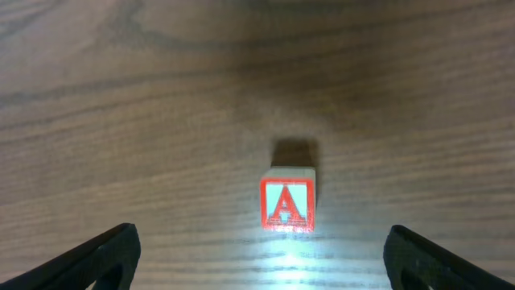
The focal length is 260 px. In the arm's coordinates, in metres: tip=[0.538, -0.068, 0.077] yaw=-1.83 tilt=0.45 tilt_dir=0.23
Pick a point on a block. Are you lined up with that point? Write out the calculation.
Block: at (289, 205)
Spot straight below the gripper: (277, 200)
Error right in the image: about 0.007 m
Error up in the image: about -0.001 m
Image right, in the arm's axes = (cos(yaw), sin(yaw)) = (cos(-1.83), sin(-1.83)) = (-0.256, -0.967)
Image up, in the arm's axes = (-sin(yaw), cos(yaw)) = (0.967, -0.256)
Move = error right * image right + error up * image up = 0.007 * (-0.256, -0.967) + (-0.001) * (0.967, -0.256) = (-0.003, -0.007) m
Goal = tip + move = (0.538, -0.068) + (-0.003, -0.007) = (0.535, -0.075) m
Distance to move = sqrt((-0.003)^2 + (-0.007)^2) = 0.008 m
Lined up (within 0.02 m)? 0.008 < 0.02, so yes
